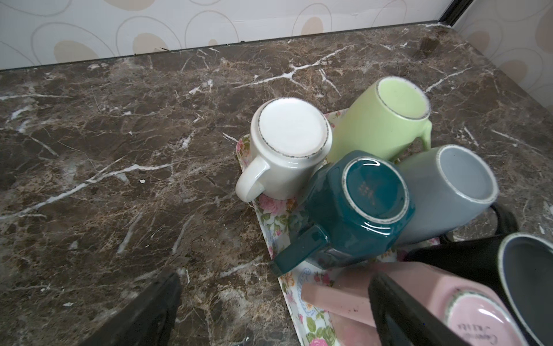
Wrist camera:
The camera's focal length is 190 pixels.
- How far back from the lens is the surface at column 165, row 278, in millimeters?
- Depth: 86 millimeters.
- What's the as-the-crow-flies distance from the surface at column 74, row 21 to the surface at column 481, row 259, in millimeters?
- They're about 556 millimeters apart.
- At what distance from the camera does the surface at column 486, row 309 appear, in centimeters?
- Approximately 10.8 centimeters.
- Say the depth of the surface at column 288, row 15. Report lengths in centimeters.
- Depth: 39.8 centimeters.
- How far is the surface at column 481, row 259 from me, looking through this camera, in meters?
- About 0.152 meters.
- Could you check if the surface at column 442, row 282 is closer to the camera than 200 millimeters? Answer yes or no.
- yes
